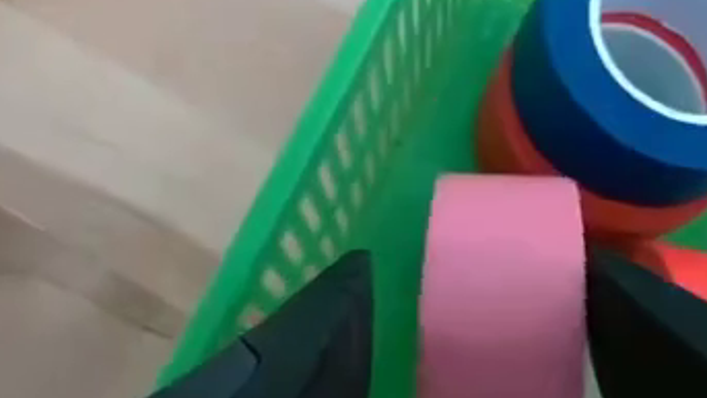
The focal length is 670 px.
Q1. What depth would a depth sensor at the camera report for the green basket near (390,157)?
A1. I'd say 166 mm.

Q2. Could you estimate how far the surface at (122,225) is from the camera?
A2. That's 168 mm.

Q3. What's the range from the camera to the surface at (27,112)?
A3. Maybe 175 mm.

